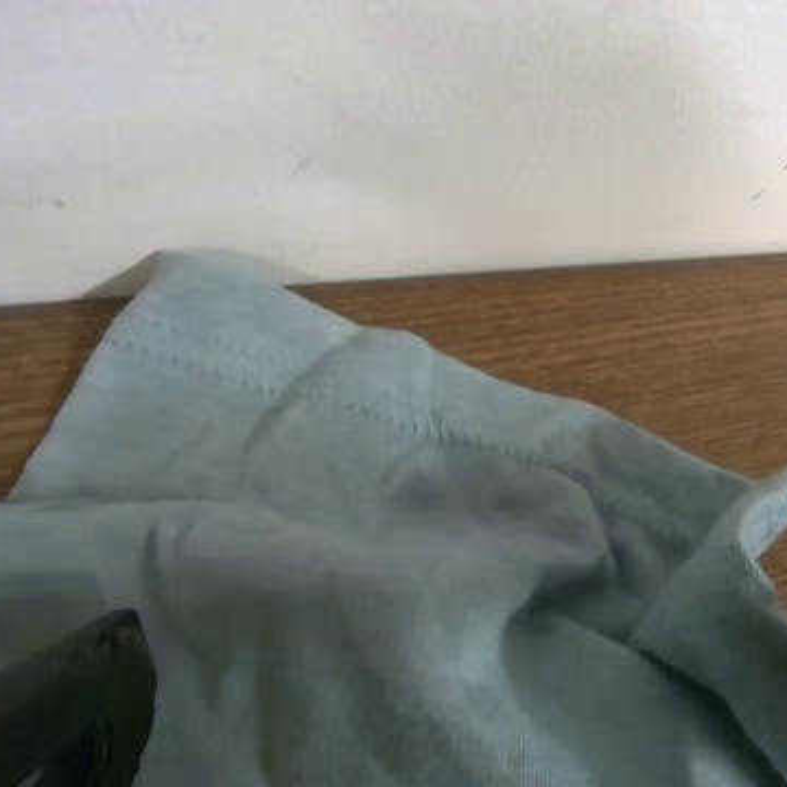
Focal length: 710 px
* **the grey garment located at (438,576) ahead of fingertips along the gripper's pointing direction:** 2.3 cm
